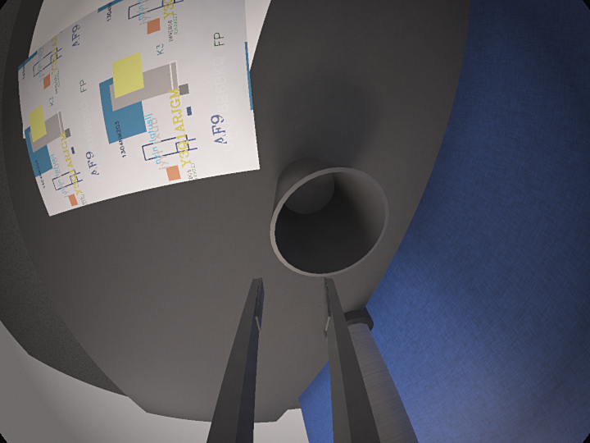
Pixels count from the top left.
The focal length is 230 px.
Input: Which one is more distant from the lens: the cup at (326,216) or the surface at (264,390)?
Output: The surface at (264,390)
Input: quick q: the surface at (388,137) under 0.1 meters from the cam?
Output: Nope
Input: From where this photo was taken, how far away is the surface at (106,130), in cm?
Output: 15.4 centimeters
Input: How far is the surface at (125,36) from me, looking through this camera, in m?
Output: 0.115 meters
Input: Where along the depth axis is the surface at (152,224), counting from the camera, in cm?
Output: 21.3 centimeters
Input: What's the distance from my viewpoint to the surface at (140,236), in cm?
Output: 21.7 centimeters
